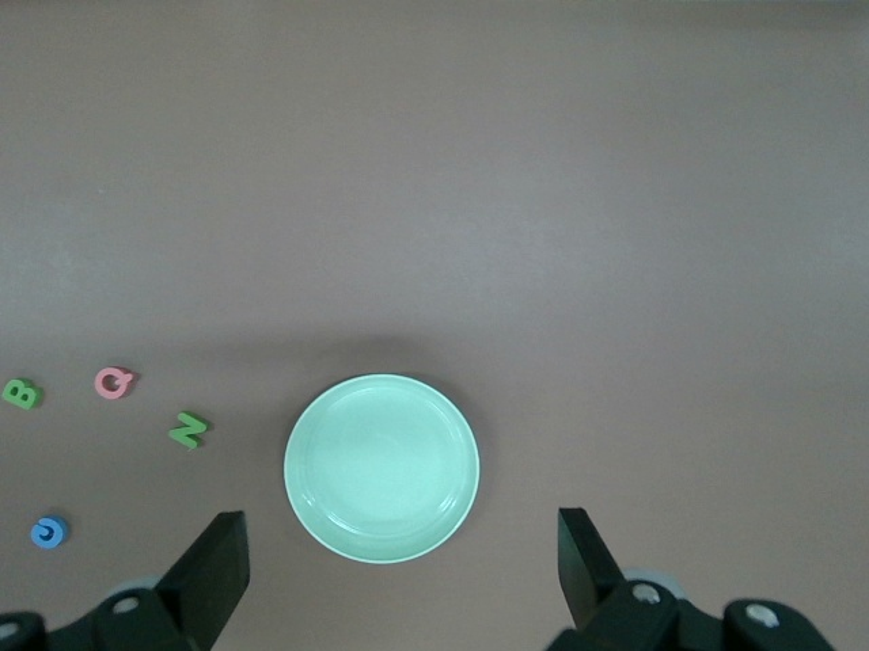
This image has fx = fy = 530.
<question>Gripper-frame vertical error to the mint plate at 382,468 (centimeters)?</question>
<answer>13.3 centimeters down</answer>
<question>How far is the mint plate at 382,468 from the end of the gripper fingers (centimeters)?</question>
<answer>40.3 centimeters</answer>
